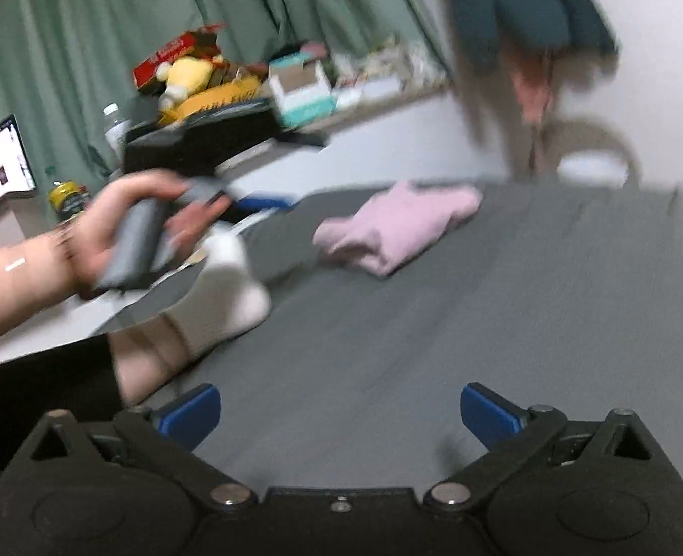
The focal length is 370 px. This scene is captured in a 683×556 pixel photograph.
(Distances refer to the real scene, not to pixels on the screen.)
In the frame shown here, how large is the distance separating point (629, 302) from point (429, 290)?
0.179 metres

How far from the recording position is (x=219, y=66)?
101.7 centimetres

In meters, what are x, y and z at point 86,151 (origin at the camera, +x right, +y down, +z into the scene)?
(-0.840, -0.433, 0.988)

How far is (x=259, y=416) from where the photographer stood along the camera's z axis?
10.68 inches

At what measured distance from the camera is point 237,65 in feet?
3.423

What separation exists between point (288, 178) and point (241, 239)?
0.678 feet

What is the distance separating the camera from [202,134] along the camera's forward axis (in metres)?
0.239

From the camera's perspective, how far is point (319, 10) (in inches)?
48.23

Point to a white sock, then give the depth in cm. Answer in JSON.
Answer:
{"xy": [229, 292], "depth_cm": 41.7}

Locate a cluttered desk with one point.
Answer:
(214, 100)

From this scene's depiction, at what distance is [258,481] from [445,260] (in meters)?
0.273

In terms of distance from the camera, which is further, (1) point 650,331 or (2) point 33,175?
(2) point 33,175

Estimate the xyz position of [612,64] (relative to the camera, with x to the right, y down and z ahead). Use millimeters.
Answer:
(1021, -835, 978)

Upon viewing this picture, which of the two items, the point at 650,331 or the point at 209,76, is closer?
the point at 650,331

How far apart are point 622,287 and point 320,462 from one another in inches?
10.13

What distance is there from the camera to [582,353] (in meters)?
0.203

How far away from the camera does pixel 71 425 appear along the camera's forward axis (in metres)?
0.066

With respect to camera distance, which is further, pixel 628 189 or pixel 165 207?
pixel 628 189

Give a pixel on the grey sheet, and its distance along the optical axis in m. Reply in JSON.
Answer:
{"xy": [486, 327], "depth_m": 0.266}

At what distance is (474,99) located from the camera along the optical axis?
127.4 cm
